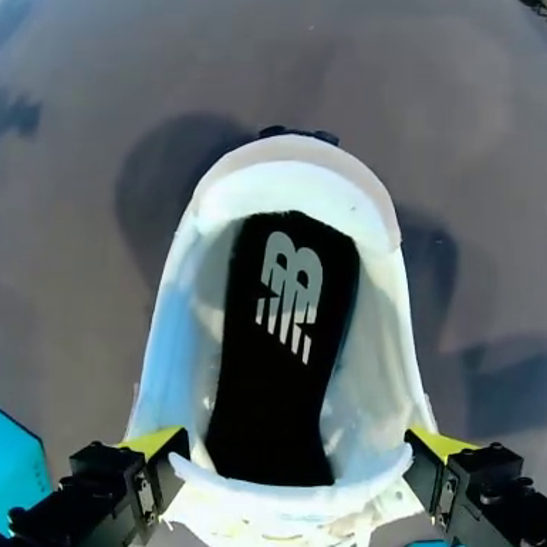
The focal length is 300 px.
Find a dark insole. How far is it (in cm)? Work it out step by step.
Position in the image: (294, 267)
Endpoints: (224, 341), (337, 355)
Apparent size = sqrt((337 - 224)^2 + (355 - 341)^2) = 114 px
Actual size ≈ 5.4 cm
Distance = focal length * actual size / apparent size = 300 * 5.4 / 114 = 14.2 cm
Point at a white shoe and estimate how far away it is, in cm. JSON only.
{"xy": [282, 357], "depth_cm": 14.2}
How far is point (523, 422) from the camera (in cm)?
22.0
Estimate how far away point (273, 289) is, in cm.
13.7
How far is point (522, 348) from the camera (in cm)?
20.0
